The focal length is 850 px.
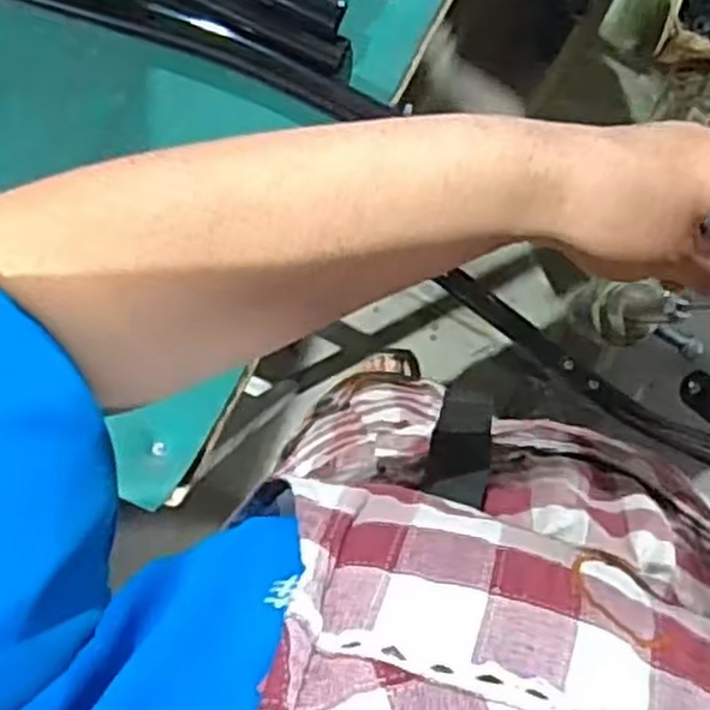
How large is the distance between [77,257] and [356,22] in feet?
1.236

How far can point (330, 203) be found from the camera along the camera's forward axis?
29.4cm

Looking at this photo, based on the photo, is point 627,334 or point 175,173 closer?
point 175,173

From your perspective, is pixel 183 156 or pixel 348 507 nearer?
pixel 348 507

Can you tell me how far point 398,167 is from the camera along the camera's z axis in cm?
29.6

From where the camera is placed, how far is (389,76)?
23.22 inches

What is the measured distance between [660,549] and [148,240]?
25.7cm

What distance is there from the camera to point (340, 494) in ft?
0.887

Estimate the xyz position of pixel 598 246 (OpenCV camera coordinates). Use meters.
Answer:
(0.095, -0.041, 0.315)

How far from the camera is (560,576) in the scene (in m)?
0.238

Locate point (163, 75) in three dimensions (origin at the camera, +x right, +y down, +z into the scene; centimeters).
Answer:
(-11.6, -17.9, 59.1)

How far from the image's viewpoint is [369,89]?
59.1 centimetres

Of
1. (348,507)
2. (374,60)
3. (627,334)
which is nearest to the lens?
(348,507)

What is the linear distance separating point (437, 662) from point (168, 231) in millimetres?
161

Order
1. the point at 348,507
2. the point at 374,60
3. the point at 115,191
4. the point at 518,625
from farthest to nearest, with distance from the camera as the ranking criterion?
the point at 374,60, the point at 115,191, the point at 348,507, the point at 518,625

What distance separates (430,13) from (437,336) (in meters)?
0.866

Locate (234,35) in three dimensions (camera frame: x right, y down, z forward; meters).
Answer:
(-0.072, -0.207, 0.590)

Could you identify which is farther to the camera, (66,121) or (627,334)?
(66,121)

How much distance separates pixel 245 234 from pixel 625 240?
140 millimetres

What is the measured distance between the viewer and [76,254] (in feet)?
0.925

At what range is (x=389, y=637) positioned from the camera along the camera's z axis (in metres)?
0.209

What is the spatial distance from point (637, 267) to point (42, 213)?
0.217m

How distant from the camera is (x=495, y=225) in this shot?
308 mm
